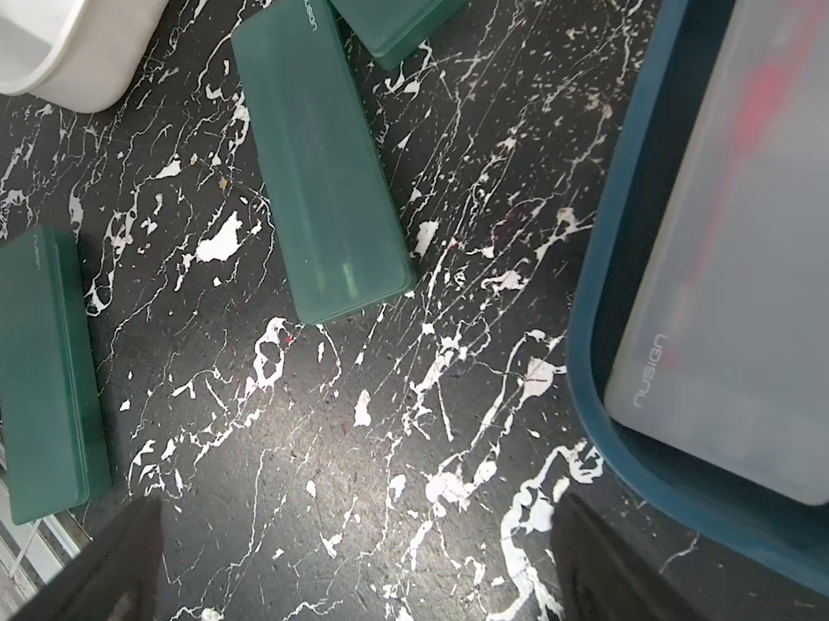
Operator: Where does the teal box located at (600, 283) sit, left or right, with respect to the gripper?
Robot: right
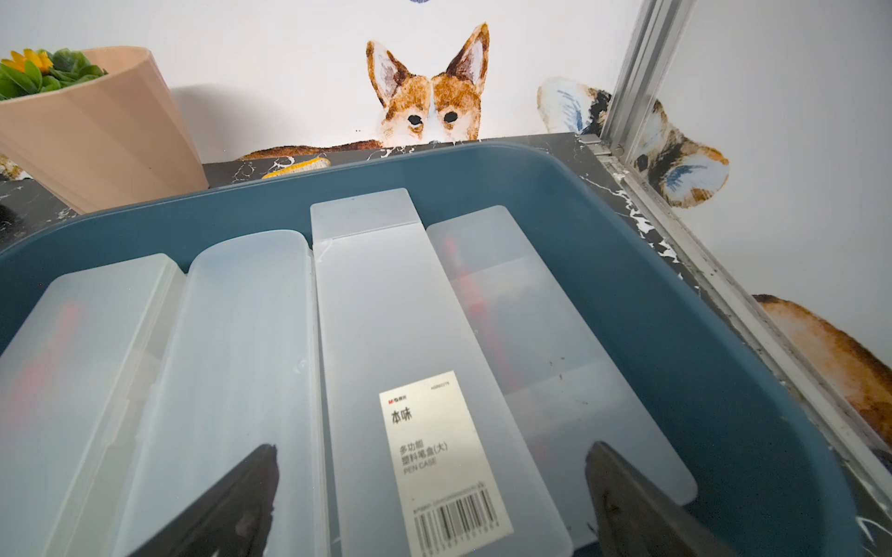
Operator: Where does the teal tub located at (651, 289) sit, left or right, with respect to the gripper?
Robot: right
